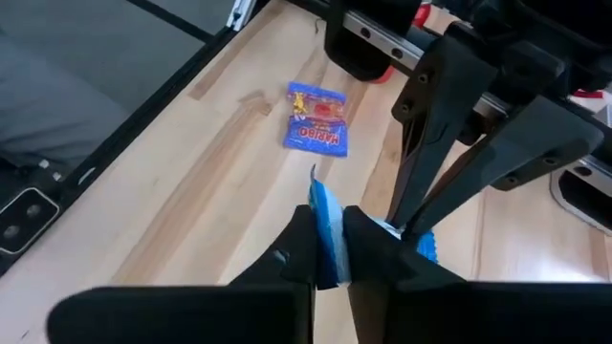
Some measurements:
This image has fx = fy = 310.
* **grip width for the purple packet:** 6.7 centimeters
